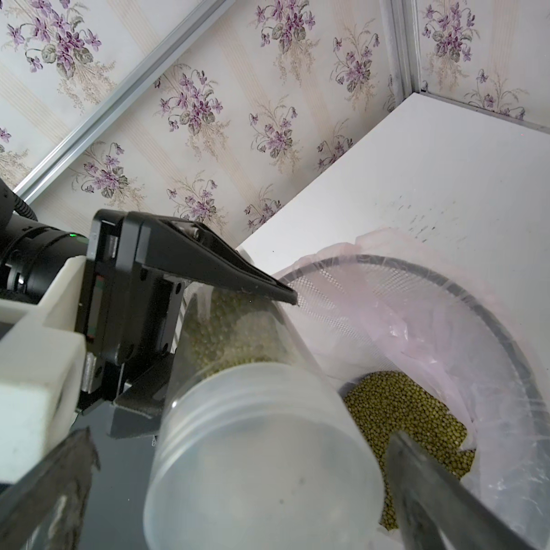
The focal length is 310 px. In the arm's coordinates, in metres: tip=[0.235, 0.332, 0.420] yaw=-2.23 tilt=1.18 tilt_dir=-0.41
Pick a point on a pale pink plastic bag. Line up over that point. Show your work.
Pale pink plastic bag: at (380, 314)
Spot straight below the gripper: (237, 449)
Offset right in the picture ≈ 0.043 m
Offset up in the picture ≈ 0.132 m
Picture right, in the arm's axes = (cos(yaw), sin(yaw)) = (cos(-2.23), sin(-2.23)) = (-0.612, -0.790)
Picture up, in the arm's axes = (-sin(yaw), cos(yaw)) = (0.790, -0.612)
Move = offset right × picture right + offset up × picture up = 0.043 × (-0.612, -0.790) + 0.132 × (0.790, -0.612) = (0.078, -0.115) m
Goal = tip + move = (0.235, 0.332) + (0.078, -0.115) = (0.313, 0.217) m
Distance to move = √(0.078² + (-0.115)²) = 0.139 m
Lined up before the move (within 0.02 m)? 0.139 ≥ 0.02, so no
